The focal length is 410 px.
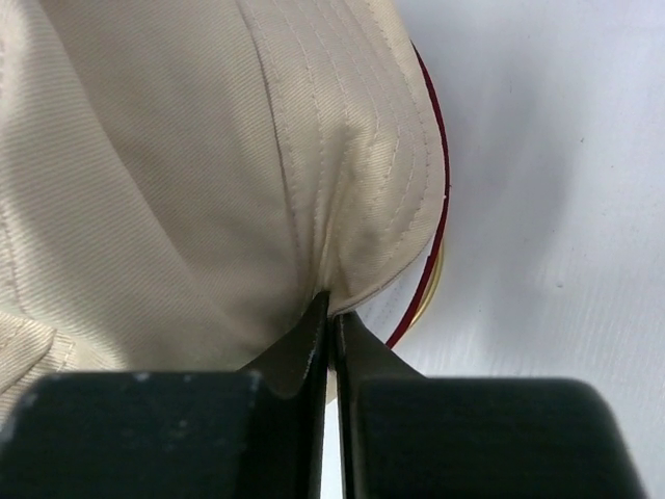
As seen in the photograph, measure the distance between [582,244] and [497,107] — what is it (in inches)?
3.65

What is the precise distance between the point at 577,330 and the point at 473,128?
0.13 m

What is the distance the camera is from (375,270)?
14.3cm

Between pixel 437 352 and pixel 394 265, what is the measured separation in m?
0.13

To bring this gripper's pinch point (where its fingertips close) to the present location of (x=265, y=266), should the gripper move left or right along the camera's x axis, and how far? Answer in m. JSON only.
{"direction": "left", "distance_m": 0.024}

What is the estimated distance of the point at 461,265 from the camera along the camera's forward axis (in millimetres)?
244

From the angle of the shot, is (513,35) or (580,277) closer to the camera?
(580,277)

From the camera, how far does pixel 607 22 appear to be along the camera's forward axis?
0.21m

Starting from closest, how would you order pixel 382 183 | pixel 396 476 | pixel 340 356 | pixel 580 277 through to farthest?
pixel 396 476, pixel 340 356, pixel 382 183, pixel 580 277

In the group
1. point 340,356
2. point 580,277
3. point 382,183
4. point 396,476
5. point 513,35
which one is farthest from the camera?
point 513,35

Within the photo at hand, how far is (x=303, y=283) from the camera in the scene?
15.1 centimetres

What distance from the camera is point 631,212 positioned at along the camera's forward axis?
0.646ft

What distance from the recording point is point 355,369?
0.264 feet

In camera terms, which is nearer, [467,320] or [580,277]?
[580,277]

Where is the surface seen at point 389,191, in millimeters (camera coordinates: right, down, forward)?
(19, -21, 145)

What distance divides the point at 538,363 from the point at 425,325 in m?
0.07

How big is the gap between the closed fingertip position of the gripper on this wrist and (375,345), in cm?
5.5

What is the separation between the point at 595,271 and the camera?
0.20 meters

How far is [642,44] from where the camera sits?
0.20m

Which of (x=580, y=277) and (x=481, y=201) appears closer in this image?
(x=580, y=277)

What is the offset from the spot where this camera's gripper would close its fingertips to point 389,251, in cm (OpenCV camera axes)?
(2.0, -1.7, -0.5)

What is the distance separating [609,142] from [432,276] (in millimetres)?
117

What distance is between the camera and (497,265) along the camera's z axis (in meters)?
0.23

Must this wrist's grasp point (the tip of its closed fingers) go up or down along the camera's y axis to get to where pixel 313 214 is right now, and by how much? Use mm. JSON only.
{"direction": "up", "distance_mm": 31}

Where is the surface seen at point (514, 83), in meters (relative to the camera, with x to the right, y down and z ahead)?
(0.103, -0.097, 0.233)

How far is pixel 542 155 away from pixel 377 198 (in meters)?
0.13

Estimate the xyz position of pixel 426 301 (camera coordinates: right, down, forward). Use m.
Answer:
(0.056, 0.031, 0.256)
